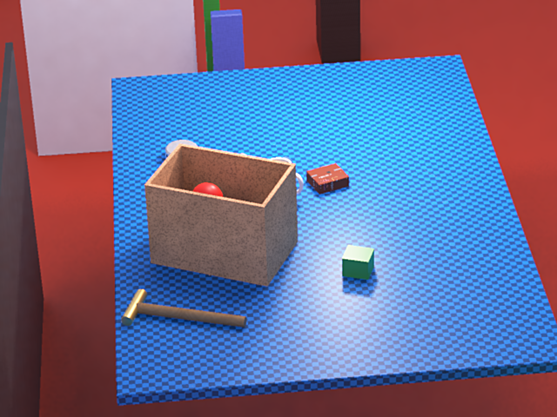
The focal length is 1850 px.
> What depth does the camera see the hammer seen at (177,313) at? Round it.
about 420 cm
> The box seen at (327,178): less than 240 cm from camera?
nope
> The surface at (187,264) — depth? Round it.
about 437 cm
